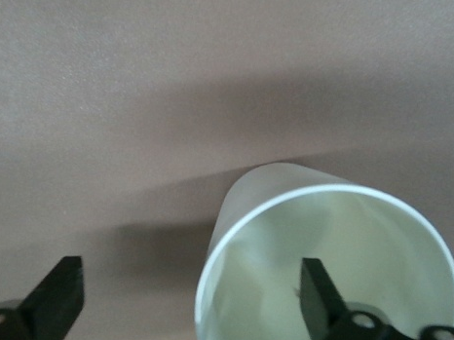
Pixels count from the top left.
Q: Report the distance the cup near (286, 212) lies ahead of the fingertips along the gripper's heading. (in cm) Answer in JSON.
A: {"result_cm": 2.6}
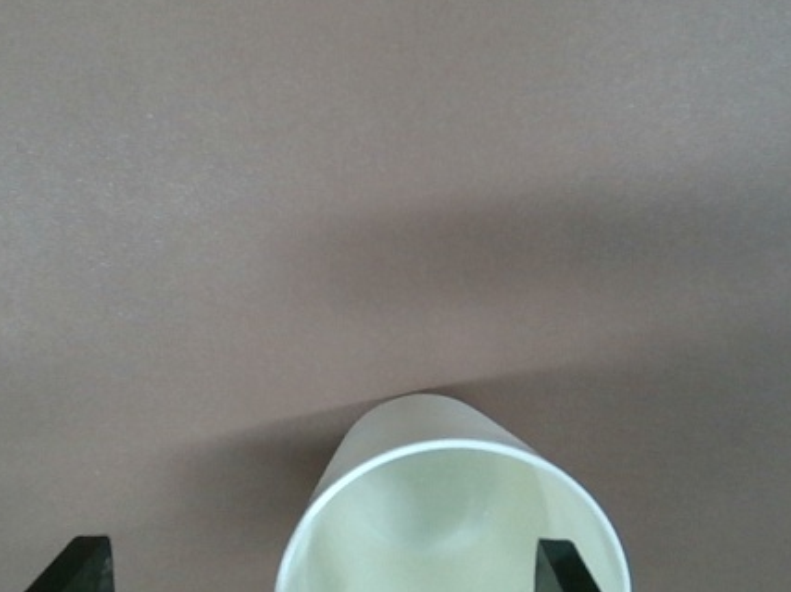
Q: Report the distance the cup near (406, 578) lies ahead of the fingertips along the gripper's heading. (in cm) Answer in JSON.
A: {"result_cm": 5.7}
